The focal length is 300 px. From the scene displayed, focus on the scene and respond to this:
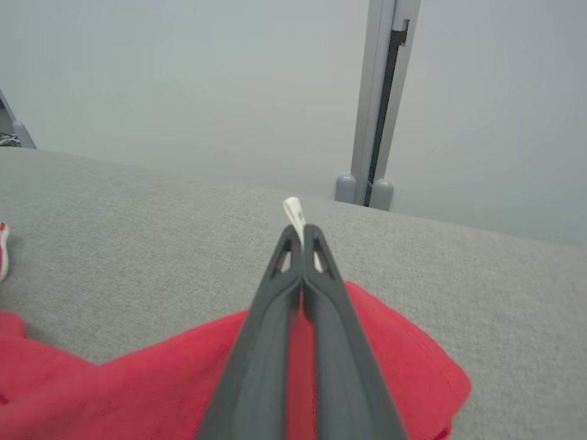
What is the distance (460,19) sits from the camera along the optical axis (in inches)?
15.27

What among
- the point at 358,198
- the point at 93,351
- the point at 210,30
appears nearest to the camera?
the point at 93,351

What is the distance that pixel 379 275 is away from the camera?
215mm

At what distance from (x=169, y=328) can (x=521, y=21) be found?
0.52 m

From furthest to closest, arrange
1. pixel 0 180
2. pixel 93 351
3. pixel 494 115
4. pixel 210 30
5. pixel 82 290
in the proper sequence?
pixel 210 30, pixel 494 115, pixel 0 180, pixel 82 290, pixel 93 351

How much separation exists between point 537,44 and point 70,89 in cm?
91.8

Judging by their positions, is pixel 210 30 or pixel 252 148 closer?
pixel 210 30

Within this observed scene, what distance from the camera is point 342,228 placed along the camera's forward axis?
26.2cm

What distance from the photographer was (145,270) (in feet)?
0.71

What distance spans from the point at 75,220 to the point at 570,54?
605 millimetres

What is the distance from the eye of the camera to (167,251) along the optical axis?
234mm

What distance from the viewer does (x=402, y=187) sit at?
0.56 m

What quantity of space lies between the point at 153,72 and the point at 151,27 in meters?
0.08

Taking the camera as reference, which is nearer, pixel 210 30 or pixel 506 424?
pixel 506 424

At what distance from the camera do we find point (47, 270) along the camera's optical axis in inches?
8.55

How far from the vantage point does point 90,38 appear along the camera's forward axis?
23.77 inches

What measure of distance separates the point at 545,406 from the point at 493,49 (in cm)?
43.9

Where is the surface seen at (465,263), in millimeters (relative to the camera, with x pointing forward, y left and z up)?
(231, -135, -34)

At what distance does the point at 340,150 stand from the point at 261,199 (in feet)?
0.99

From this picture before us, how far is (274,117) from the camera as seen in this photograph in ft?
1.84

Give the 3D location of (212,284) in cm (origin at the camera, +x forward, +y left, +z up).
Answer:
(20.7, 5.5, -4.4)

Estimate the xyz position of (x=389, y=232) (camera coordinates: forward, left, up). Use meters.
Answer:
(0.263, -0.085, -0.011)

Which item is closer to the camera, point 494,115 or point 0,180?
point 0,180
